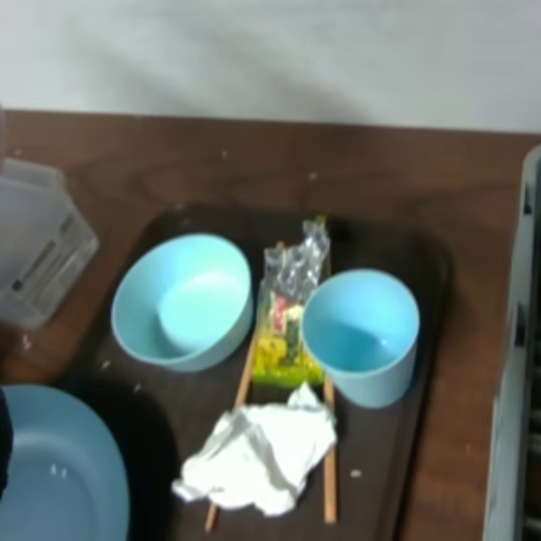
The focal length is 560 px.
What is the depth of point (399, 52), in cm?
51.6
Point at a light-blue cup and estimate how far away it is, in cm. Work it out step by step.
Position in the image: (361, 321)
Endpoints: (351, 401), (367, 270)
Apparent size = √((367 − 351)² + (401 − 270)²) = 132 px
Real size ≈ 9.0 cm
Depth = focal length × real size / apparent size = 560 × 9.0 / 132 = 38.2 cm
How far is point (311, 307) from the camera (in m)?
0.386
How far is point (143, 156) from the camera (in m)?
0.665
